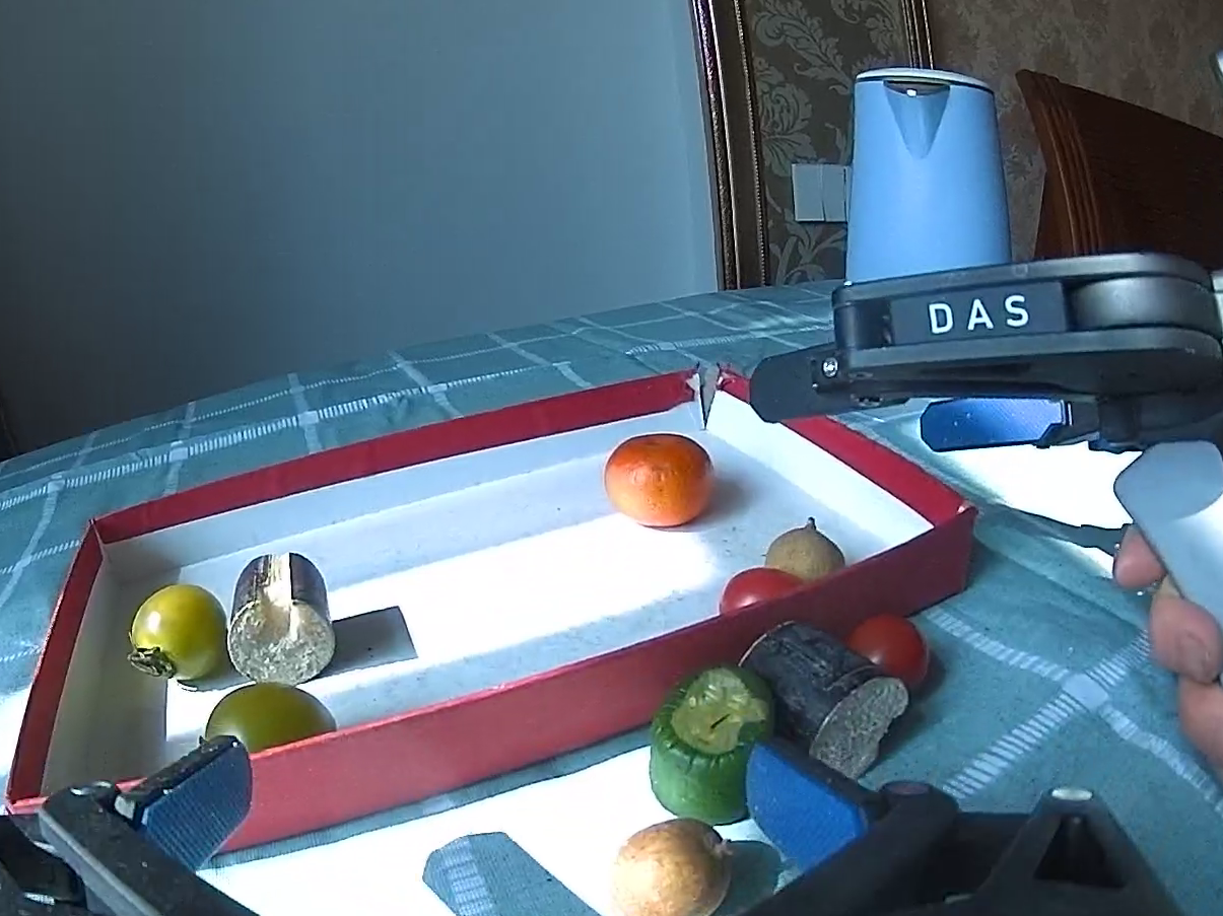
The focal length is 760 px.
distance the mandarin near (658,479) and the red tray near (521,722)
Give it in inches. Use a full sentence.
The distance of the mandarin from the red tray is about 5.5 in.
Tell me how wide the mandarin is. Give it in inches. Use a full sentence.
The width of the mandarin is 1.8 in.
For this photo, is the brown longan or the red tray closer to the camera? Use a full sentence.
From the camera's viewpoint, the closer of the brown longan and the red tray is the brown longan.
How much distance separates the camera from the green chunk? Give it in inches. Use a full sentence.
The z-distance from the camera to the green chunk is 6.7 in.
